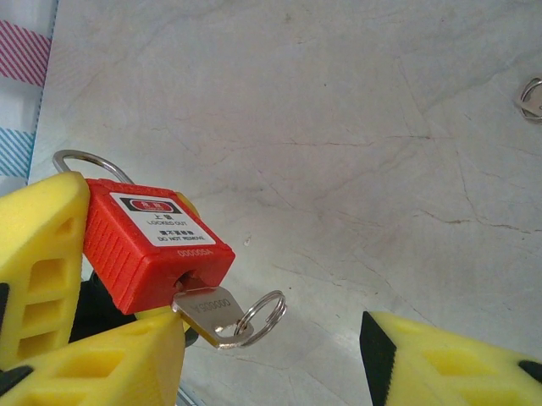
Operator: Is it the case that the red padlock at (153,249) lies farther from the camera than the spot at (148,17)?
A) Yes
B) No
Robot: B)
Operator: Kindly provide the distance between the key at (207,309) and the red padlock at (153,249).
A) 0.014m
B) 0.045m
C) 0.025m
D) 0.008m
Robot: C)
Operator: Of the two, the spot at (386,178) and the key at (207,309), which one is farther back?
A) the key at (207,309)
B) the spot at (386,178)
Robot: B)
Operator: Any idea how far the spot at (148,17) is from the spot at (464,90)?
A) 0.233m
B) 0.356m
Robot: B)
